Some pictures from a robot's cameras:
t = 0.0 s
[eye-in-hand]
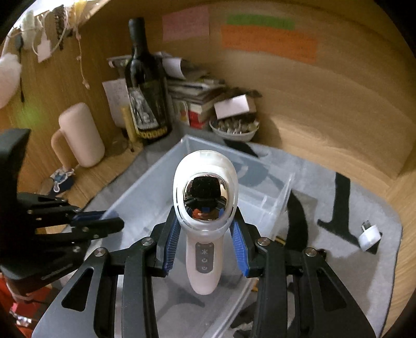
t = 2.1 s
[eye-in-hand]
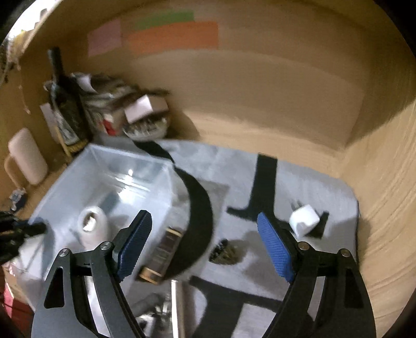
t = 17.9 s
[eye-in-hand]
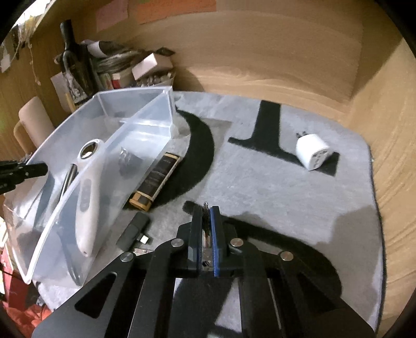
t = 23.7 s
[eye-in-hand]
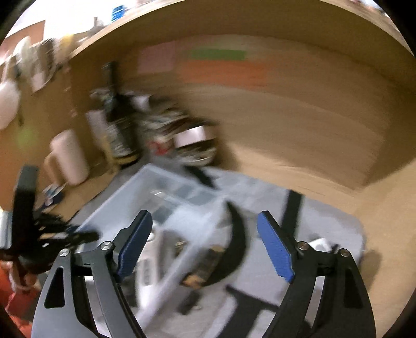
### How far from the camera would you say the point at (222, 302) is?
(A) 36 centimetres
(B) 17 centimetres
B

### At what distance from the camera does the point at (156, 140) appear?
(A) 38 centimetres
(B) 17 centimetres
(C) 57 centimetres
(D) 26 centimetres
A

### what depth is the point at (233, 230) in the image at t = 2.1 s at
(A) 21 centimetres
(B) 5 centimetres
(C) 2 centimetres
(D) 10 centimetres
A

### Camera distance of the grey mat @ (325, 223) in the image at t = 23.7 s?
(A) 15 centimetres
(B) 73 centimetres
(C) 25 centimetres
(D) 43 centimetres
C

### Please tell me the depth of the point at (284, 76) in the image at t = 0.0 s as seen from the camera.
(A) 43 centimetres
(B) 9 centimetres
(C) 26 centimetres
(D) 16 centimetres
C

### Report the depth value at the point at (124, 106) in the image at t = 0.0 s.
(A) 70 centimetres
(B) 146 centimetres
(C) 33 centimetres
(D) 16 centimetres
C

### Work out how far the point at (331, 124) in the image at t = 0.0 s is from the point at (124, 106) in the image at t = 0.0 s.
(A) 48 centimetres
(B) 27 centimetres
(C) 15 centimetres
A

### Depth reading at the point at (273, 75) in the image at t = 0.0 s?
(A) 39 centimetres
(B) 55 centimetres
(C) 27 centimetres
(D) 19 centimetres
C

